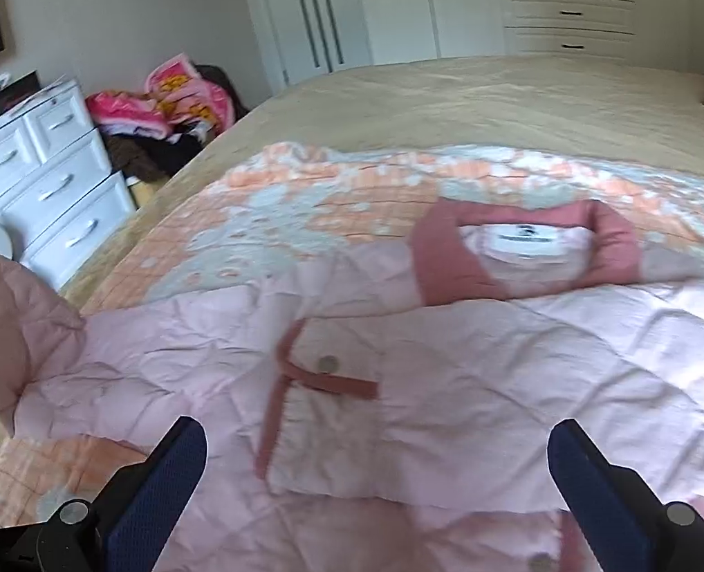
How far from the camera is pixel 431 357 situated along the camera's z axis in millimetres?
280

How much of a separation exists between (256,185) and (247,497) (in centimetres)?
52.9

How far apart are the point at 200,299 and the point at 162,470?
0.35m

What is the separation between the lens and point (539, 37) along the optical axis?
192.7cm

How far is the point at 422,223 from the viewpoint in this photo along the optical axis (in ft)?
1.43

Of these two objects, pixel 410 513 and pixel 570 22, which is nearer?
pixel 410 513

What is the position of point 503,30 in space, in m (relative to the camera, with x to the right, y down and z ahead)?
(0.823, -1.458, 1.972)

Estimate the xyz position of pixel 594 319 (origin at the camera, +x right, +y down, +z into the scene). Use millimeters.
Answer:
(172, 23, 267)

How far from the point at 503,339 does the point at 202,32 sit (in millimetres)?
2825

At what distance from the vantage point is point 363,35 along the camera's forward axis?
103.64 inches

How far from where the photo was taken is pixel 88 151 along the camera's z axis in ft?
4.16

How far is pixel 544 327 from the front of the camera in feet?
0.90

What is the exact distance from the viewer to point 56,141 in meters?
1.13

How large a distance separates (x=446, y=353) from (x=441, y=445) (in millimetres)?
70

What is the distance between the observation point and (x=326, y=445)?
0.805 ft

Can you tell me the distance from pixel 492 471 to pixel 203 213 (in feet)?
1.91

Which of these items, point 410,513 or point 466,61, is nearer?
point 410,513

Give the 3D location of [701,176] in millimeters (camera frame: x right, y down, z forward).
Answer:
(567, -191, 504)

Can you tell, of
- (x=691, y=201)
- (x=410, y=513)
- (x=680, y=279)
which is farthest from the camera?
(x=691, y=201)

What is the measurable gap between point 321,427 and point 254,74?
3255mm

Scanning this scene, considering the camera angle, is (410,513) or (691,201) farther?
(691,201)

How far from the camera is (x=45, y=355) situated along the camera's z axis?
36.9cm

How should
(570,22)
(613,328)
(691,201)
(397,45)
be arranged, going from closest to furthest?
(613,328) → (691,201) → (570,22) → (397,45)
